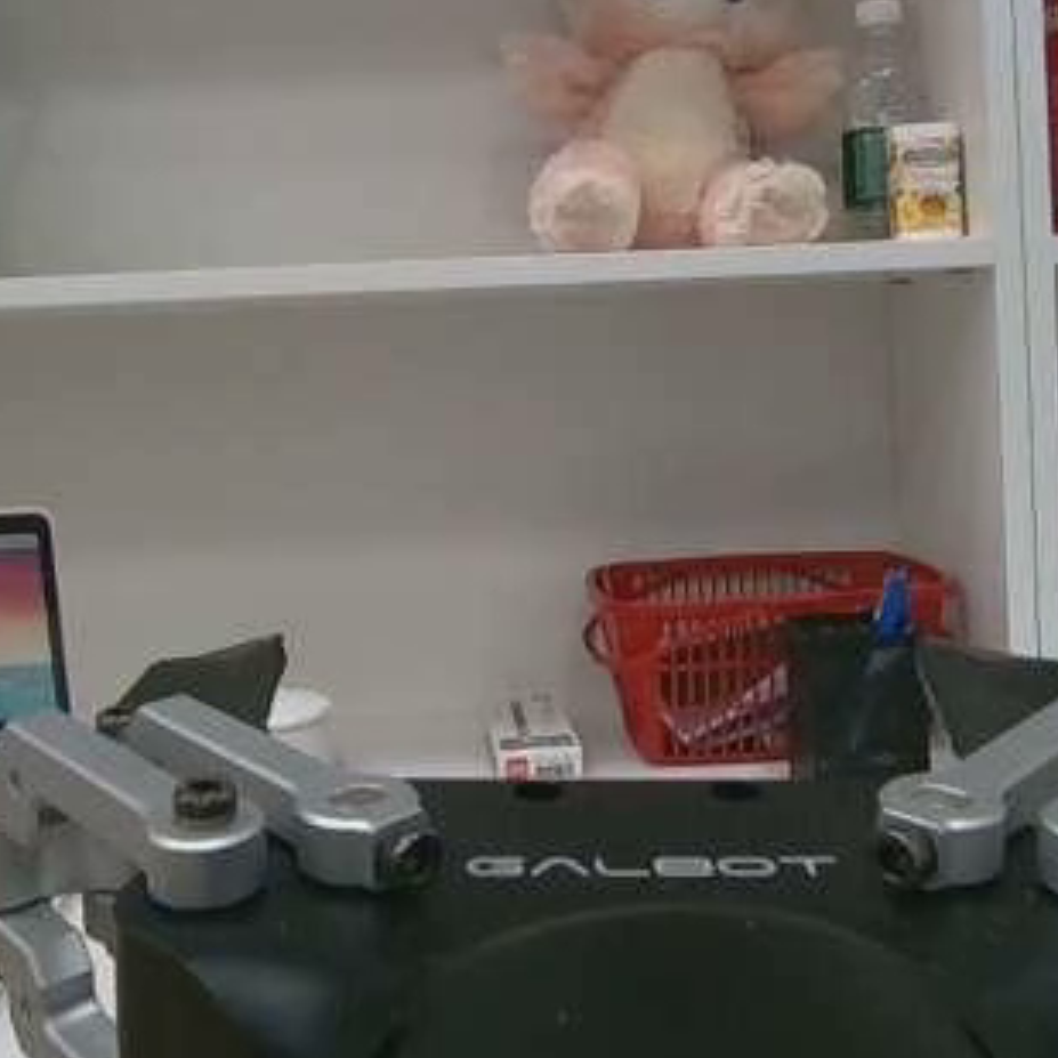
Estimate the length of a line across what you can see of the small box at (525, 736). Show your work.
Physical size ≈ 5.9 cm
Edges: (491, 736), (576, 736)
Size in the image = 576 − 491 = 85 px
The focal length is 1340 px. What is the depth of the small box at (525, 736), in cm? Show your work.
Distance from the camera = focal length × physical size ÷ size in the image = 1340 × 5.9 ÷ 85 = 93.0 cm
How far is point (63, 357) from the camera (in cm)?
105.8
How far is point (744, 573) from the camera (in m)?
1.061
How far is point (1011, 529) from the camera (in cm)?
84.1
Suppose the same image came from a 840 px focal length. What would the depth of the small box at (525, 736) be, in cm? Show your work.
Distance from the camera = focal length × physical size ÷ size in the image = 840 × 5.9 ÷ 85 = 58.3 cm
